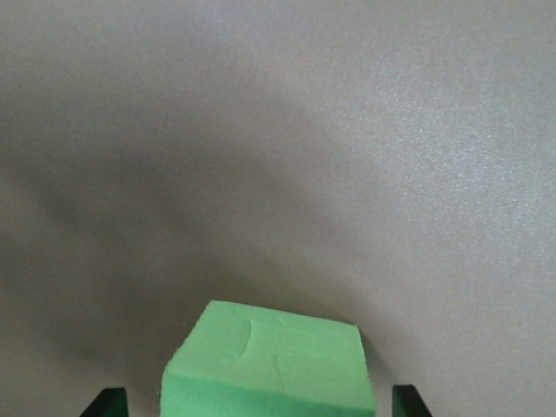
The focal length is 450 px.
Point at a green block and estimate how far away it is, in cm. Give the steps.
Pixel: (268, 403)
Endpoints: (161, 401), (374, 414)
Size in the image = √((374 - 161)² + (414 - 401)²) = 213 px
Real size ≈ 5.8 cm
Distance from the camera = focal length × real size / size in the image = 450 × 5.8 / 213 = 12.3 cm
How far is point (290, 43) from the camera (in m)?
0.159
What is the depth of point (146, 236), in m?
0.175
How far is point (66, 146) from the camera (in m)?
0.171
